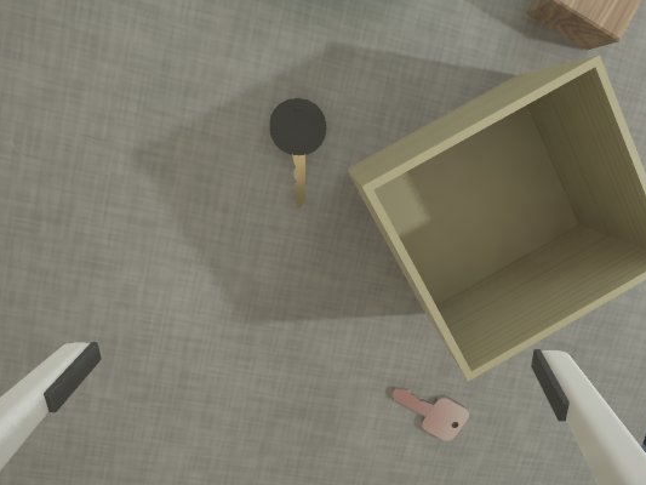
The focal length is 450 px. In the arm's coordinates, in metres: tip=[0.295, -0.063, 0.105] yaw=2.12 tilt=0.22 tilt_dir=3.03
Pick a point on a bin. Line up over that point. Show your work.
Bin: pixel (518, 211)
Where the gripper would land: (311, 237)
Gap right in the picture ≈ 0.105 m
Gap up in the picture ≈ 0.012 m
Picture right, in the arm's axes = (cos(yaw), sin(yaw)) = (cos(2.12), sin(2.12)) = (-0.522, 0.853)
Picture up, in the arm's axes = (-sin(yaw), cos(yaw)) = (-0.853, -0.522)
Move = gap right * picture right + gap up * picture up = 0.105 * (-0.522, 0.853) + 0.012 * (-0.853, -0.522) = (-0.065, 0.083) m
Goal = tip + move = (0.295, -0.063) + (-0.065, 0.083) = (0.230, 0.020) m
Distance to move = sqrt((-0.065)^2 + 0.083^2) = 0.105 m
Already lined up (within 0.02 m)? 0.105 >= 0.02, so no
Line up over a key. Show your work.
Key: pixel (298, 136)
Where the gripper would land: (311, 237)
Gap right in the picture ≈ -0.006 m
Gap up in the picture ≈ 0.049 m
Picture right, in the arm's axes = (cos(yaw), sin(yaw)) = (cos(2.12), sin(2.12)) = (-0.522, 0.853)
Picture up, in the arm's axes = (-sin(yaw), cos(yaw)) = (-0.853, -0.522)
Move = gap right * picture right + gap up * picture up = -0.006 * (-0.522, 0.853) + 0.049 * (-0.853, -0.522) = (-0.039, -0.031) m
Goal = tip + move = (0.295, -0.063) + (-0.039, -0.031) = (0.256, -0.094) m
Distance to move = sqrt((-0.039)^2 + (-0.031)^2) = 0.050 m
Already lined up (within 0.02 m)? 0.050 >= 0.02, so no
